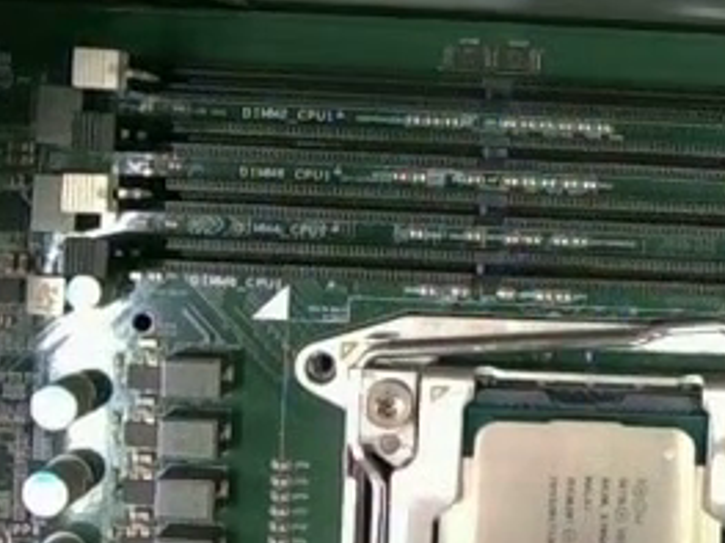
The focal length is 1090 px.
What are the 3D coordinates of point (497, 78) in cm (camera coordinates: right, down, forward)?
(2.4, -3.4, 19.1)

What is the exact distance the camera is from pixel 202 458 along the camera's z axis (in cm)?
20.2

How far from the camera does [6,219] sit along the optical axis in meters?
0.205

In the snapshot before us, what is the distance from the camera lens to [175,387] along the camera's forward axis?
0.646 ft

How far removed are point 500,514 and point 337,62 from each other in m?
0.084

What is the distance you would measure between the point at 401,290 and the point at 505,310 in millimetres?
19

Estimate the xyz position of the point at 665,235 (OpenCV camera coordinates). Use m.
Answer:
(0.054, -0.006, 0.190)

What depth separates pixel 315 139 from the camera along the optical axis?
196 mm

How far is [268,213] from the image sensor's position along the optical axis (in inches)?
7.81

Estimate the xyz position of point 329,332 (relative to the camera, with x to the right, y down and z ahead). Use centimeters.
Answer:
(-0.5, 1.1, 20.0)

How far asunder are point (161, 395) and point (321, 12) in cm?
7.3

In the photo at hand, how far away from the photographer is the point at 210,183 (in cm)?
19.7

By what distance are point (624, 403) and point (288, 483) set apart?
2.42 inches

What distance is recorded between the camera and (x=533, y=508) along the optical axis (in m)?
0.190

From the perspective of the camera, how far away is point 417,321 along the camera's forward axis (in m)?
0.197

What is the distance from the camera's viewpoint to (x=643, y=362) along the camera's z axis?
19.1cm
